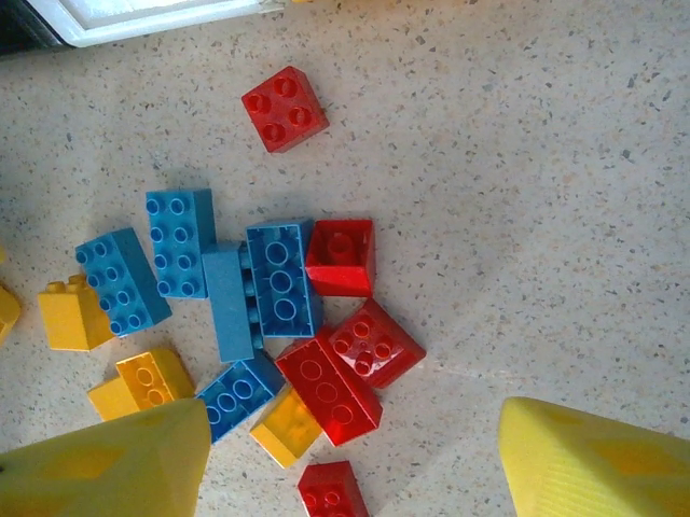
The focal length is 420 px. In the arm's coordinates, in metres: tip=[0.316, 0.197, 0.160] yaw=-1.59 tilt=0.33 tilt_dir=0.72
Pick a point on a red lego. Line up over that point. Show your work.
Red lego: pixel (286, 113)
Spot straight below the gripper: (412, 268)
Gap right in the image ~ -0.062 m
Gap up in the image ~ 0.082 m
Image right, in the arm's axes = (cos(yaw), sin(yaw)) = (cos(-1.59), sin(-1.59)) = (-0.019, -1.000)
Image up, in the arm's axes = (-sin(yaw), cos(yaw)) = (1.000, -0.019)
Move = gap right * image right + gap up * image up = -0.062 * (-0.019, -1.000) + 0.082 * (1.000, -0.019) = (0.083, 0.060) m
Target = tip + move = (0.316, 0.197) + (0.083, 0.060) = (0.399, 0.257) m
Distance to move = sqrt(0.083**2 + 0.060**2) = 0.102 m
Already lined up (within 0.02 m)? 0.102 >= 0.02, so no
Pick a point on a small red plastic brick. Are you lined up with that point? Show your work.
Small red plastic brick: pixel (329, 490)
Spot straight below the gripper: (412, 268)
Gap right in the image ~ -0.047 m
Gap up in the image ~ -0.140 m
Image right, in the arm's axes = (cos(yaw), sin(yaw)) = (cos(-1.59), sin(-1.59)) = (-0.019, -1.000)
Image up, in the arm's axes = (-sin(yaw), cos(yaw)) = (1.000, -0.019)
Move = gap right * image right + gap up * image up = -0.047 * (-0.019, -1.000) + (-0.140) * (1.000, -0.019) = (-0.139, 0.050) m
Target = tip + move = (0.316, 0.197) + (-0.139, 0.050) = (0.177, 0.247) m
Distance to move = sqrt((-0.139)**2 + 0.050**2) = 0.148 m
Lined up (within 0.02 m)? 0.148 >= 0.02, so no
